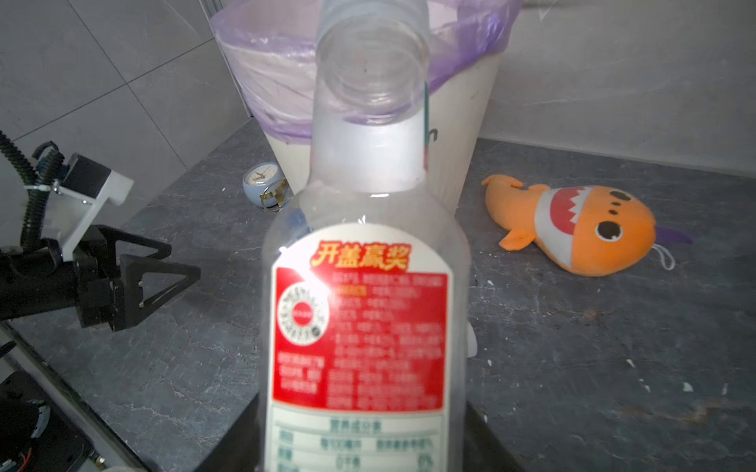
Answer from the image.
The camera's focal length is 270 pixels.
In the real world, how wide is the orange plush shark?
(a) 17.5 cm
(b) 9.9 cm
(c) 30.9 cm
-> b
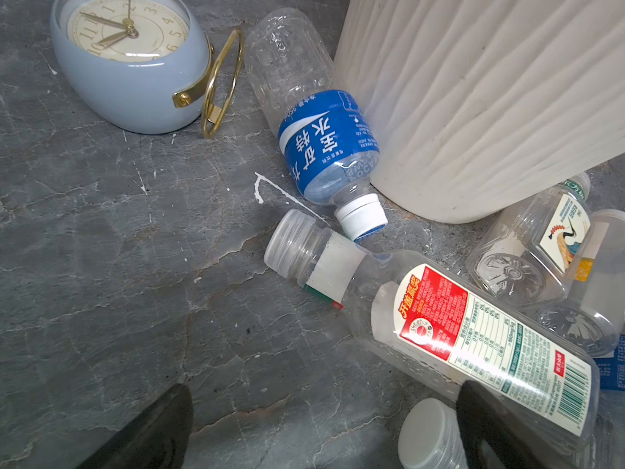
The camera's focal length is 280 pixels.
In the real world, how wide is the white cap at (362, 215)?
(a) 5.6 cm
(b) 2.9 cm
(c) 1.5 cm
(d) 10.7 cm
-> b
